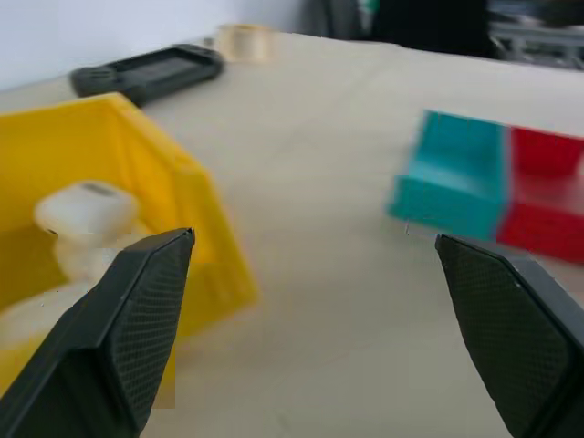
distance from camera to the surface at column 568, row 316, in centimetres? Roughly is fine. Approximately 6 centimetres.
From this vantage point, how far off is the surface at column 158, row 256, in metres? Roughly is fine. I'd estimate 0.08 metres.
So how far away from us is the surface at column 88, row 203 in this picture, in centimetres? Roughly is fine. Looks like 25 centimetres.
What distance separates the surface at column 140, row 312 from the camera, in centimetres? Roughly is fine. Estimated at 7 centimetres.
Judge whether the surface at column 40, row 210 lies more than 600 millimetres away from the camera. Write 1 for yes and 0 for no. 0
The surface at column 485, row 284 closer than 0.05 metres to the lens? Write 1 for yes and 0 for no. 0
